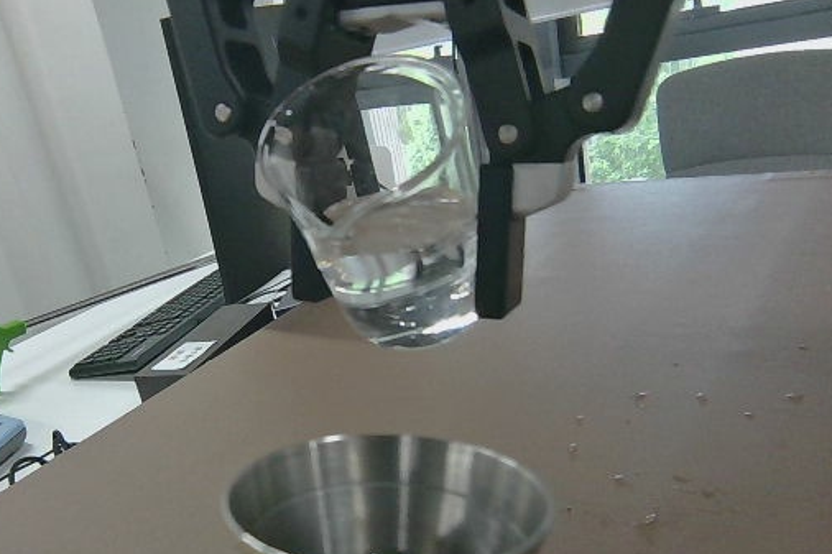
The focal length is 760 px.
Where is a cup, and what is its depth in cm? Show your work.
Pixel: (367, 152)
Endpoints: (367, 58), (367, 337)
Apparent size = 337 - 58 = 279 px
True size: about 6.5 cm
Depth = focal length * true size / apparent size = 760 * 6.5 / 279 = 17.7 cm
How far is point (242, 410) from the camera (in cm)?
69.6
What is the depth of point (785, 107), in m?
1.886
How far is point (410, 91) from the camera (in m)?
0.166
